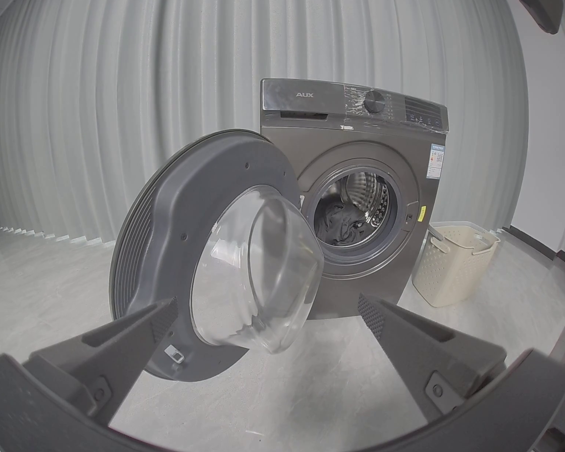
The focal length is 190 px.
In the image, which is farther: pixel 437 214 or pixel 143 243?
pixel 437 214

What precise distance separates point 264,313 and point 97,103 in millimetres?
1395

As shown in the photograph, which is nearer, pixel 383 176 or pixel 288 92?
pixel 288 92

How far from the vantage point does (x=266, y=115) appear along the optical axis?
42.9 cm

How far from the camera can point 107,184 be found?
2.910 ft

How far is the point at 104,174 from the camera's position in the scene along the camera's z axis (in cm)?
85.7

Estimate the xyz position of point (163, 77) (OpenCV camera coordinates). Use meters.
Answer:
(-0.620, -0.775, 0.712)

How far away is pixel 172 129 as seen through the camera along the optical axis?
0.840 meters

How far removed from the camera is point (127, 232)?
0.147 metres

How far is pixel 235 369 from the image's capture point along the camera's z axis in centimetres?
55.7

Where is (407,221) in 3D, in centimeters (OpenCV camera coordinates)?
(42.6, -0.6, 59.8)

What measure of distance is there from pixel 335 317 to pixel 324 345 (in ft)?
0.434

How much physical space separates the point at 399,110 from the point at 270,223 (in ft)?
1.601

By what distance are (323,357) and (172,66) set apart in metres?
1.473

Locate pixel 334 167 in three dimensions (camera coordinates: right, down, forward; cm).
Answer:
(14.5, -15.7, 50.7)

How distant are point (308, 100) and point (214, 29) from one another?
0.793 meters

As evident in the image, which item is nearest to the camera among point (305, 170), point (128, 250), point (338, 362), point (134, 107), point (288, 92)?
point (128, 250)

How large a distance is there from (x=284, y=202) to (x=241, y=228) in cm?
11.8

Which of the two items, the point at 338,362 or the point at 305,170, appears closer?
the point at 305,170

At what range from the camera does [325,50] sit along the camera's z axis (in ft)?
2.407

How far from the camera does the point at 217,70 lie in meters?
0.724

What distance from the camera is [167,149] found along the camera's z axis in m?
0.898

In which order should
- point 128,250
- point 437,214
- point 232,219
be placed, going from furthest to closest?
point 437,214
point 232,219
point 128,250
